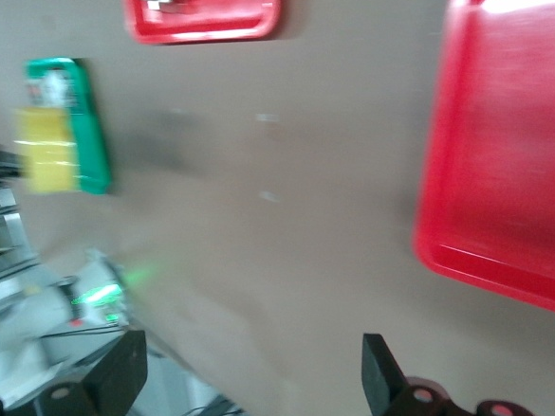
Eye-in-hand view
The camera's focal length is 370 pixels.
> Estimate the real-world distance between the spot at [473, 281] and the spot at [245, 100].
41.1 centimetres
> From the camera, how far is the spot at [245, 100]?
58.2 centimetres
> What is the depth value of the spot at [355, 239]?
54.1 centimetres
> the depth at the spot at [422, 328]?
51.9 centimetres
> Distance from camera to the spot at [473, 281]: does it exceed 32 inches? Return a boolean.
false
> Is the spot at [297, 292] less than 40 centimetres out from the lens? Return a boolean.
false
